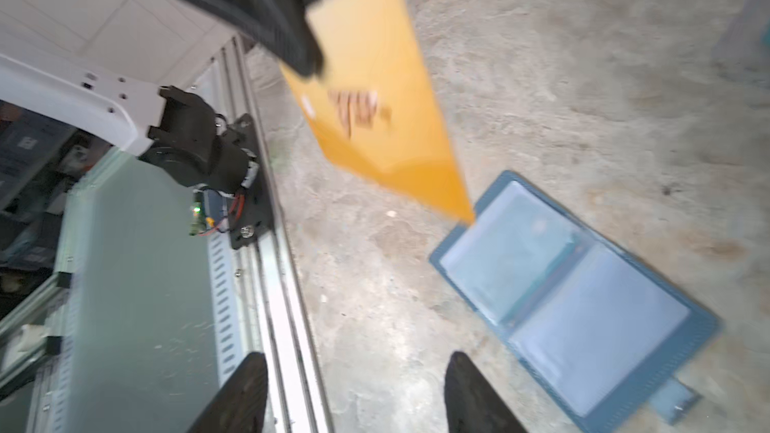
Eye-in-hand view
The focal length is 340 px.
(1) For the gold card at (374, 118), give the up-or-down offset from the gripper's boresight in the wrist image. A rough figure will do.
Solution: The up/down offset of the gold card at (374, 118) from the tool axis, in the gripper's frame, is 58mm up.
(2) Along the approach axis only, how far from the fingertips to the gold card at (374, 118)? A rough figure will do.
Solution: The along-axis distance from the fingertips to the gold card at (374, 118) works out to 30mm.
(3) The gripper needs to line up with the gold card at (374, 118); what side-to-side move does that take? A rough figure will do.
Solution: The side-to-side move that centers the gripper on the gold card at (374, 118) is 8mm to the right.
